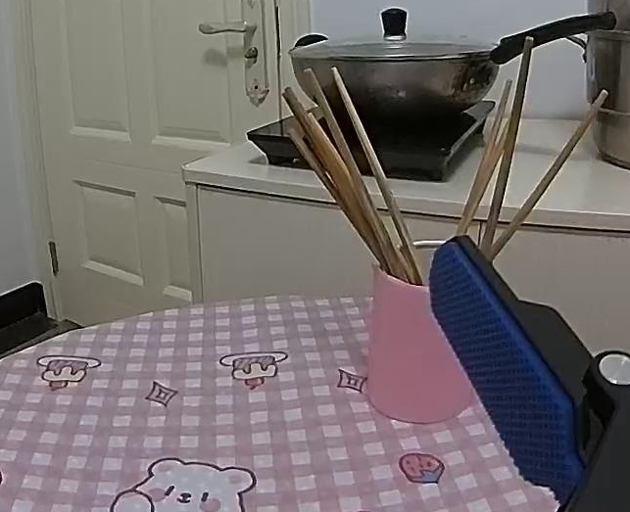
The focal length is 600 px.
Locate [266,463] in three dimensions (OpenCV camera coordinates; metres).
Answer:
(-0.025, 0.137, 0.381)

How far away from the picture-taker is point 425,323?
0.383 metres

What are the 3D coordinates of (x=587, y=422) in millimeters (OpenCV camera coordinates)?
(39, 26, 79)

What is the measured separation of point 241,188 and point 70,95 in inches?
39.80

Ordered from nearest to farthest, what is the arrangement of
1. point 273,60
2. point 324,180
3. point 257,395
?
point 324,180
point 257,395
point 273,60

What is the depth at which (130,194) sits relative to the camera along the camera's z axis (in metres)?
1.543

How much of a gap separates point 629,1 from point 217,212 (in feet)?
1.952

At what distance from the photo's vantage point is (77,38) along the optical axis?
4.710ft

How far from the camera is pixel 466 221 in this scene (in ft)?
1.405

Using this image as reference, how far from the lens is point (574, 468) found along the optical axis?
7.6 centimetres

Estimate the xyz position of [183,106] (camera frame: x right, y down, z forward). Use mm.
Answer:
(-306, -349, 1363)

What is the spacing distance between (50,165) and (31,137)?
0.106 m

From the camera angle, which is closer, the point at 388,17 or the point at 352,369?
the point at 352,369

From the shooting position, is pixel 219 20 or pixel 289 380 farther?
pixel 219 20

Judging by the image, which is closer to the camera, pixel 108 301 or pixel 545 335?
pixel 545 335

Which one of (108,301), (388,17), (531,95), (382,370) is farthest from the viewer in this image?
(108,301)

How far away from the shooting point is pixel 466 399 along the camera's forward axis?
423 mm

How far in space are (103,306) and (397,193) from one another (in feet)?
4.309

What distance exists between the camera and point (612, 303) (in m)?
0.607

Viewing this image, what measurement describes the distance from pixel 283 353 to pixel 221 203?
33.2cm

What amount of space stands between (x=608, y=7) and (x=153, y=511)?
0.725 m

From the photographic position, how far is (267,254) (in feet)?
2.551

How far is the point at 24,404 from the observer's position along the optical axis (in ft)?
1.359
